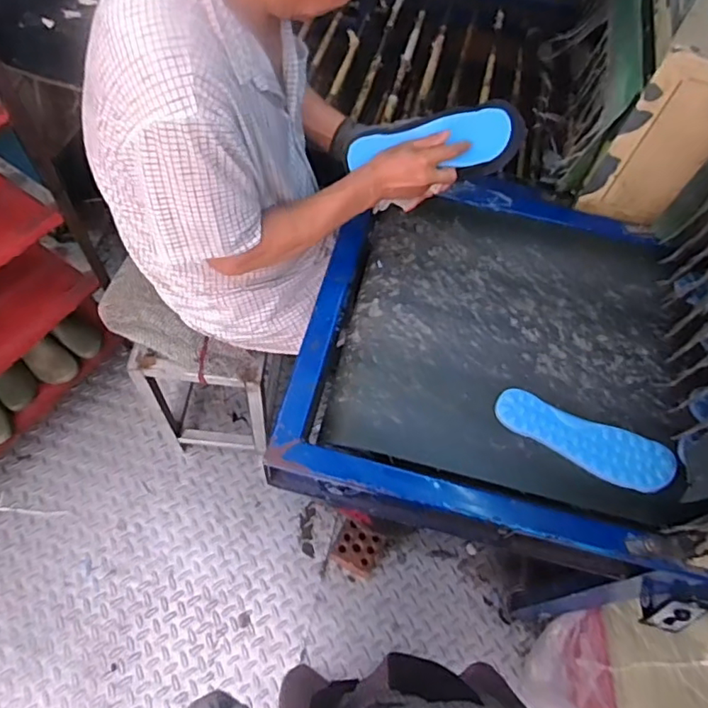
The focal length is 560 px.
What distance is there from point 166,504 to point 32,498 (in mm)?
357

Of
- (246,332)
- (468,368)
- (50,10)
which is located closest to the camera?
(468,368)

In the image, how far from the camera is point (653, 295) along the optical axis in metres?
1.002

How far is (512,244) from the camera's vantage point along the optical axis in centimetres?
102.6

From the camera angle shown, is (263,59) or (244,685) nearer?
(263,59)

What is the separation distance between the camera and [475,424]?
851mm

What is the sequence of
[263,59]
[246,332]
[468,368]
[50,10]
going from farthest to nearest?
1. [50,10]
2. [246,332]
3. [468,368]
4. [263,59]

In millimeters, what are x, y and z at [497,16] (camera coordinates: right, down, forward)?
(423, -996, 1620)

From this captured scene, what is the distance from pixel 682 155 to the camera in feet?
3.283

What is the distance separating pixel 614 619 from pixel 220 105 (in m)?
1.176

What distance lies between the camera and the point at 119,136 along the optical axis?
0.663 metres

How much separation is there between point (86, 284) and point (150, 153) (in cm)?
75.0

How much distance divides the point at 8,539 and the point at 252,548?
63.0cm

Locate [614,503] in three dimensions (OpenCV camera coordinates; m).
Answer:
(0.367, 0.209, 0.812)

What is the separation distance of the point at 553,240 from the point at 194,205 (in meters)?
0.656

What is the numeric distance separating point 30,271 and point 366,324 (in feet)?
2.793

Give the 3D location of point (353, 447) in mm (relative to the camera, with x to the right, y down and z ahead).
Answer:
(-1, 134, 822)

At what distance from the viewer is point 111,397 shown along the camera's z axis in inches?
65.31

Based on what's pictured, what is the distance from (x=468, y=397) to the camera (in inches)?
34.16

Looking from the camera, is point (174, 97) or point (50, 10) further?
point (50, 10)

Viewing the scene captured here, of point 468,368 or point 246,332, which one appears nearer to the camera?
point 468,368

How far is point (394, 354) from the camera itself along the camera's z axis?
2.935ft

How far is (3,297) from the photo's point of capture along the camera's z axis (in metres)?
1.254
